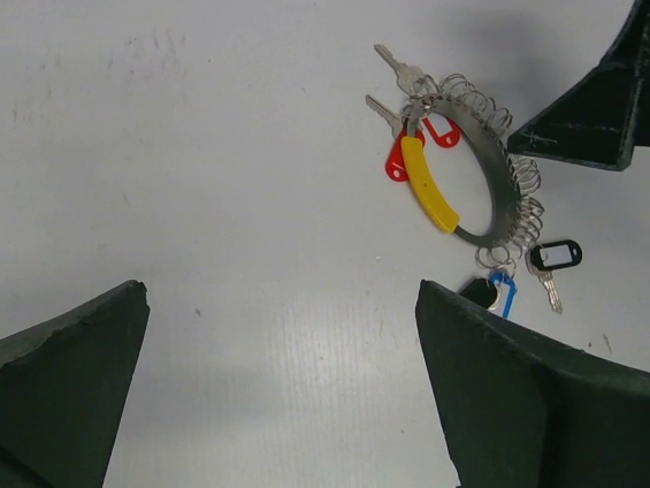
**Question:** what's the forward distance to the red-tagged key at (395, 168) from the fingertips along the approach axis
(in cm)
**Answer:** 18.3 centimetres.

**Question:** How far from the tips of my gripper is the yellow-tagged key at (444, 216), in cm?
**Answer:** 23.3 centimetres.

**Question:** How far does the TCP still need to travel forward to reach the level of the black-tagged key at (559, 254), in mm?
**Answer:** 141 millimetres.

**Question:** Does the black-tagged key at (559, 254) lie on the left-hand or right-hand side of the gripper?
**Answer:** Right.

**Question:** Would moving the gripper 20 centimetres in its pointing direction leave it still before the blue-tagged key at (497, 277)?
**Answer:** No.

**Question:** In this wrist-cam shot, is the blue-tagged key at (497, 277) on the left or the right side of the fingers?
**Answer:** Right.

